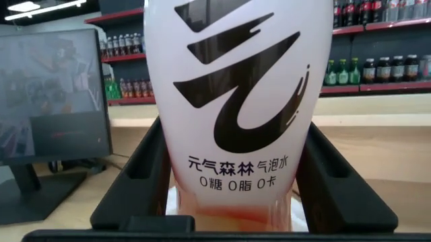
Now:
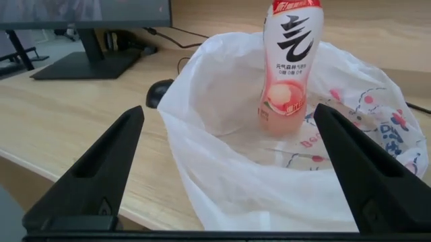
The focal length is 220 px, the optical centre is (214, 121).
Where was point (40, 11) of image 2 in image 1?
out of view
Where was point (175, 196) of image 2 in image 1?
out of view
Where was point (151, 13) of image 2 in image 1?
[89, 143]
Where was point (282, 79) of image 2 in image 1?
out of view
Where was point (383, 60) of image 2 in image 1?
hidden
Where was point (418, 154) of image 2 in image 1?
out of view
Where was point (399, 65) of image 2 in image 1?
hidden
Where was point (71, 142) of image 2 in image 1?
out of view
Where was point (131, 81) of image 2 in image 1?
[62, 221]
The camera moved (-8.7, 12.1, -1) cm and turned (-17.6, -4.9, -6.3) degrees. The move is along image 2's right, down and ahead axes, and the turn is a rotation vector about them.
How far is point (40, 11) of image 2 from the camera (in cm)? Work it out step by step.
In image 1: out of view, so can't triangulate
Depth ~ 52.9 cm
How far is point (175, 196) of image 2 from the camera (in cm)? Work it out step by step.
In image 1: out of view, so can't triangulate
Depth ~ 24.9 cm
